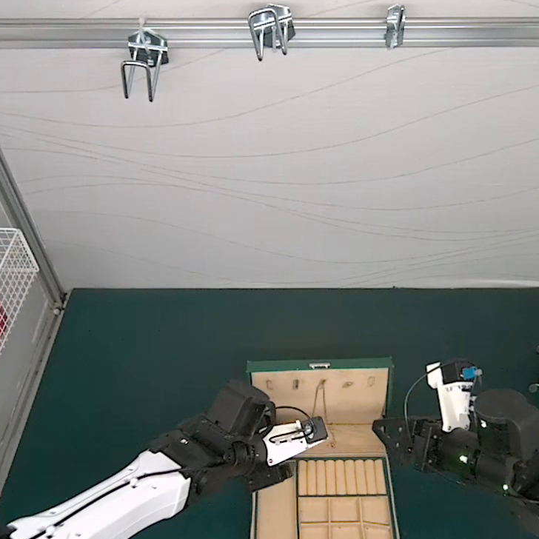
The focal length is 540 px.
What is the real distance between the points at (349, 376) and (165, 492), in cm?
39.4
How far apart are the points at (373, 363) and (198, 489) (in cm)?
35.2
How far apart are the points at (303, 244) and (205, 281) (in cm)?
24.6
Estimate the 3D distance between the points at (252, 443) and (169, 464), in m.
0.16
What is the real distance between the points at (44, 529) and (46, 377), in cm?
69.7
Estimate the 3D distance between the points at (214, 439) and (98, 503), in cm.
17.0
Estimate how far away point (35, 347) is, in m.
1.19
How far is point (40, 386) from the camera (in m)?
1.08
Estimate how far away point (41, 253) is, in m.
1.15
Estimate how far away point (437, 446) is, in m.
0.69
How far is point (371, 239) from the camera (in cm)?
118.3
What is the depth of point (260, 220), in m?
1.13
